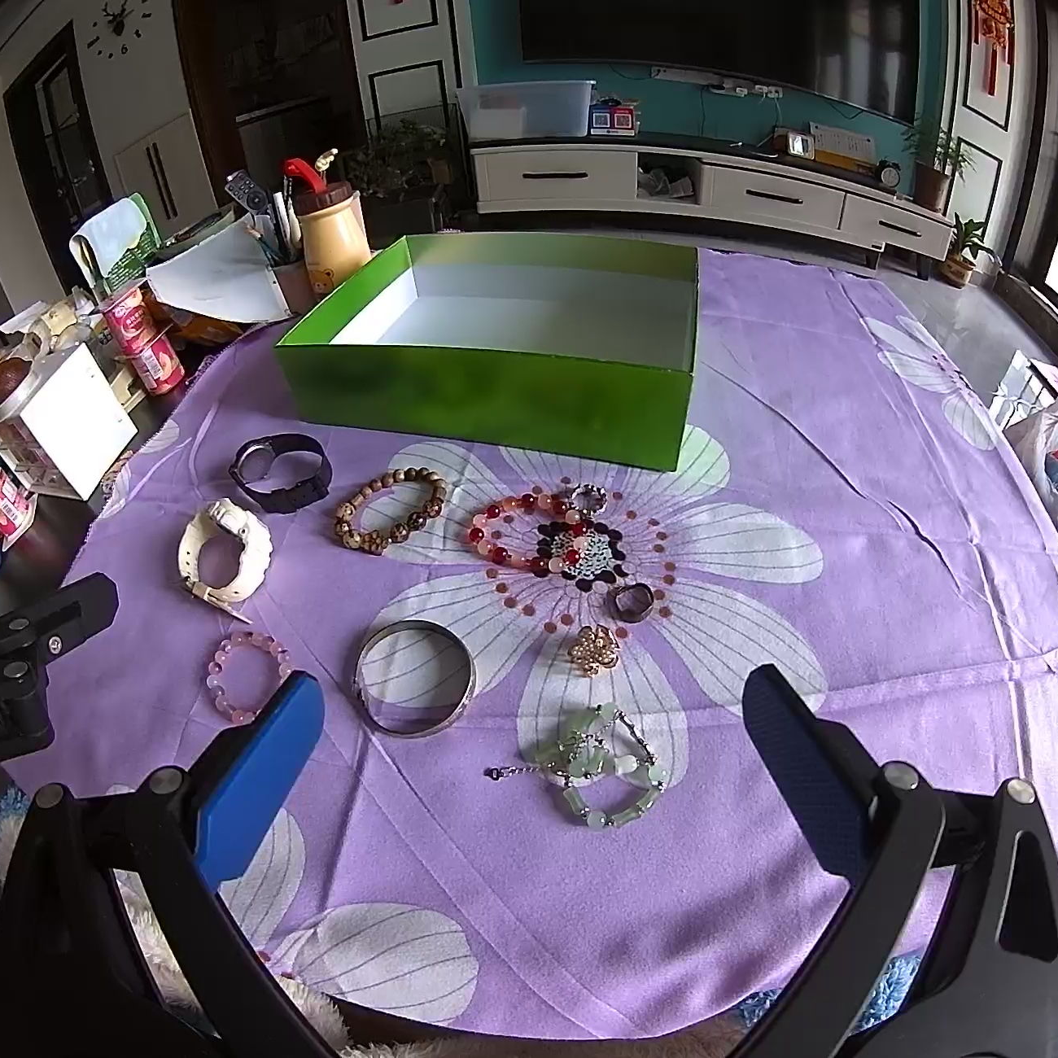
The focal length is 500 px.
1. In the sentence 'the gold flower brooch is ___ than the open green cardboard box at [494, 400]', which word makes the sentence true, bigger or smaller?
smaller
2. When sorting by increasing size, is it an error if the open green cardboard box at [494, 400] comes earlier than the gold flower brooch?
yes
